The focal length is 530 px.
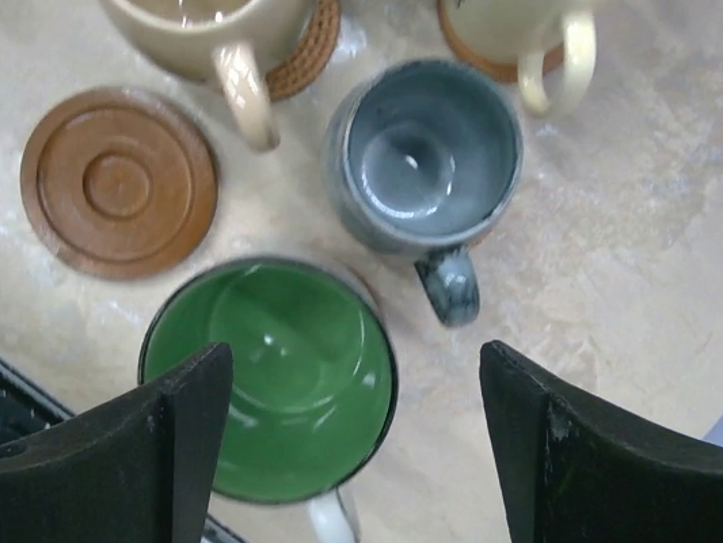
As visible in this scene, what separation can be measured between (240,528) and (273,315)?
144 mm

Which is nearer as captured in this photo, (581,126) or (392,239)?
(392,239)

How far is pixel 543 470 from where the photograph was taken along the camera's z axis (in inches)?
3.85

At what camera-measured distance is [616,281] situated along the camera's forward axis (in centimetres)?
33.8

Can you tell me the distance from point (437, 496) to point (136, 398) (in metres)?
0.286

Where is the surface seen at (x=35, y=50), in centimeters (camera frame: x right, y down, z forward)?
(-18.7, -12.6, 30.7)

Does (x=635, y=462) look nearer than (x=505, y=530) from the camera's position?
Yes

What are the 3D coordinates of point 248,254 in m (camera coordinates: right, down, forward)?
(-0.068, -0.010, 0.323)

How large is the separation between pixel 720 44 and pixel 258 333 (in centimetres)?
33.3

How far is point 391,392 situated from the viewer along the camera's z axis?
209 mm

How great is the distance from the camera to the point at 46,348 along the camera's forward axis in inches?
12.60

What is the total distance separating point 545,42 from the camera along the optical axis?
0.267m

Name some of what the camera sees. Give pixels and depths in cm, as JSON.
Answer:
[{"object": "green cup", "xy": [269, 376], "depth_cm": 31.2}, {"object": "grey-blue cup", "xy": [427, 152], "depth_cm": 30.9}, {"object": "bare coaster", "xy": [121, 182], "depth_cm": 30.9}]

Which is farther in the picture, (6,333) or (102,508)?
(6,333)

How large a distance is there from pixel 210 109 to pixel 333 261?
114 mm

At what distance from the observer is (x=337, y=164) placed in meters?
0.233

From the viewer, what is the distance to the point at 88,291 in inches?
12.55

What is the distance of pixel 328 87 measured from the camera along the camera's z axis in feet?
1.044
